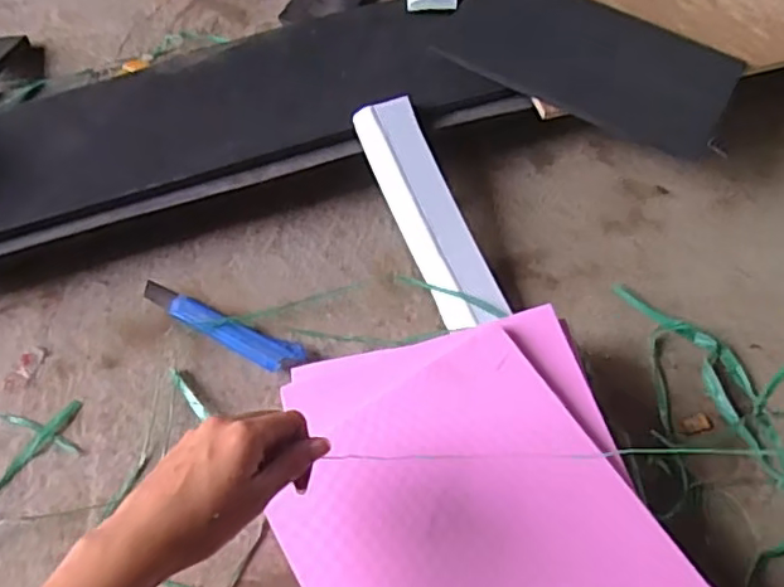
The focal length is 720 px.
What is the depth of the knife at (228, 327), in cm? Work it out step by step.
Edge pixels: (143, 290), (309, 362)
Actual size across the line of sight ~ 16.1 cm
Size in the image = sqrt((309 - 143)**2 + (362 - 290)**2) = 181 px
Distance = focal length * actual size / size in the image = 720 * 16.1 / 181 = 64.0 cm
